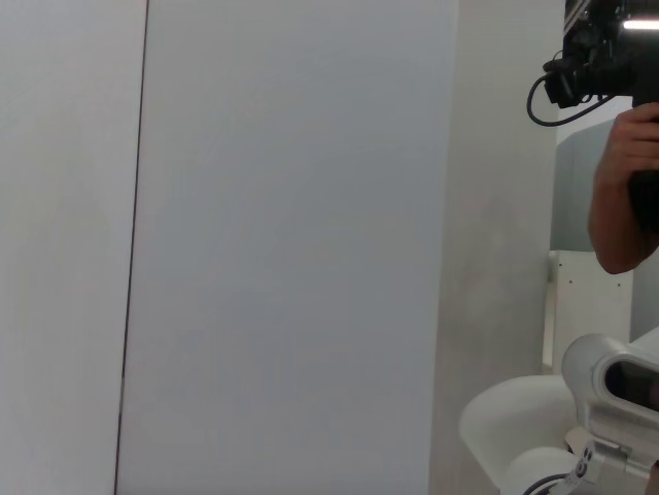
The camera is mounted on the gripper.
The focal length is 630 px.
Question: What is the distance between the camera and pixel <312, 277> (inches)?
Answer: 28.9

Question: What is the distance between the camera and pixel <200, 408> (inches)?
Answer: 29.0

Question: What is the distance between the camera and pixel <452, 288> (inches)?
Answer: 49.3

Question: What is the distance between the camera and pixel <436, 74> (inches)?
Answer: 28.9

